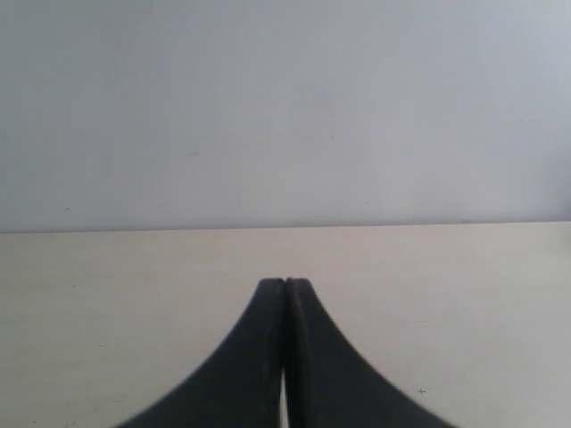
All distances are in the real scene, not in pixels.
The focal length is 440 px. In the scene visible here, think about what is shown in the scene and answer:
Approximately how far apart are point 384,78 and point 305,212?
266 millimetres

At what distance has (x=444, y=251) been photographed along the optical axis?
30.32 inches

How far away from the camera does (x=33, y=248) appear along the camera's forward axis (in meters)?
0.589

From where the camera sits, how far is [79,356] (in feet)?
1.370

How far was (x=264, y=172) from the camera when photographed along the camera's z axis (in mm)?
727

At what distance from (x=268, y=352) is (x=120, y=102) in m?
0.589

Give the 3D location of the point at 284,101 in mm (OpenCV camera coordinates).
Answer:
(0, -146, 689)

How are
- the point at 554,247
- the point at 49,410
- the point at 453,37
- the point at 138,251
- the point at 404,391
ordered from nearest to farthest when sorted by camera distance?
the point at 49,410 → the point at 404,391 → the point at 138,251 → the point at 453,37 → the point at 554,247

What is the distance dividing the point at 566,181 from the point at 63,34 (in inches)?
40.67

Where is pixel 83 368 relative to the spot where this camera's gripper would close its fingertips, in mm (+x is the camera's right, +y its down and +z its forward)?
(-184, 127, 285)

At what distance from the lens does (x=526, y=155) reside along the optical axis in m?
0.926

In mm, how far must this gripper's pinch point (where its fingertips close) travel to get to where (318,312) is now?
25

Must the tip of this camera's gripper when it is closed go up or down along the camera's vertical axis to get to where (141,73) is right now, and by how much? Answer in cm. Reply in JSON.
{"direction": "up", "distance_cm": 19.5}

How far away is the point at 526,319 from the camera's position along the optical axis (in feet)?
1.954

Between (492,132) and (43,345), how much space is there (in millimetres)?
823

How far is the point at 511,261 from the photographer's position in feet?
2.535

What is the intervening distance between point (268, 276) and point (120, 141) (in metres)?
0.283

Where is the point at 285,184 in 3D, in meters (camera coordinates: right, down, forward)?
(0.004, -0.017, 0.751)

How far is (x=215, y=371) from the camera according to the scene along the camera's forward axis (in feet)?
0.240

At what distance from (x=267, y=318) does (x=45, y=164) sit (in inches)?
23.87

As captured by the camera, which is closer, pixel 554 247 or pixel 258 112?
pixel 258 112

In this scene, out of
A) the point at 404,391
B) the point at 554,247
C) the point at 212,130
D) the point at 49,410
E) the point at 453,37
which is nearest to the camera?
the point at 49,410

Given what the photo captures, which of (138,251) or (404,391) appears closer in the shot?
(404,391)

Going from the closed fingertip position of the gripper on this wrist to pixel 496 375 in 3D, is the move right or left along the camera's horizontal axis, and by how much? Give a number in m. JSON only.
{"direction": "right", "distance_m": 0.227}

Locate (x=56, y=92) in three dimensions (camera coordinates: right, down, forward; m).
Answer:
(-0.293, -0.131, 0.571)

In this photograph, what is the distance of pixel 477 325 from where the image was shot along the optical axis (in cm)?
56.5
